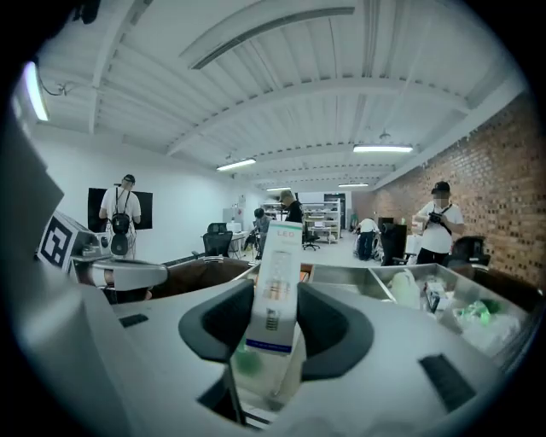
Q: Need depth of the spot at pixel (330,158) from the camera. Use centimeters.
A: 325.0 cm.
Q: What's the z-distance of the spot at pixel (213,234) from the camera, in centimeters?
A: 179.7 cm.
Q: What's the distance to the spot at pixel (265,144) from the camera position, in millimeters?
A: 2763 mm.
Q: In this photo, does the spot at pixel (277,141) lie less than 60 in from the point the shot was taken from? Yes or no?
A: No.
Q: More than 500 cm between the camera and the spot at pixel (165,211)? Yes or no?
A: No.
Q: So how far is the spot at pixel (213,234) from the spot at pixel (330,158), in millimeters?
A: 3451 mm.
